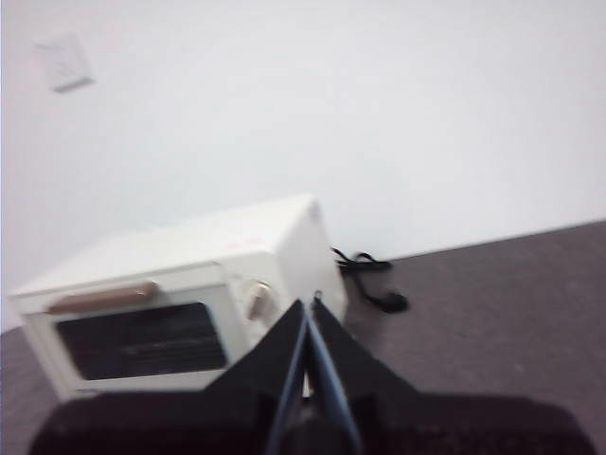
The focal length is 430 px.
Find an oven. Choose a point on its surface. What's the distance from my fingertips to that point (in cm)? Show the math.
Where the fingertips would meet: at (310, 308), depth: about 13.4 cm
Oven: at (169, 303), depth: about 47.9 cm
Forward = object depth - fingertip depth = 47.9 - 13.4 = 34.5 cm
Right of the fingertips: about -15.7 cm
Down from the fingertips: about 6.1 cm
Distance = sqrt(forward^2 + right^2 + down^2) = sqrt(34.5^2 + (-15.7)^2 + 6.1^2) = 38.4 cm
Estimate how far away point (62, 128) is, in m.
0.853
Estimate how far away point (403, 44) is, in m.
0.717
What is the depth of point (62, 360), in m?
0.557
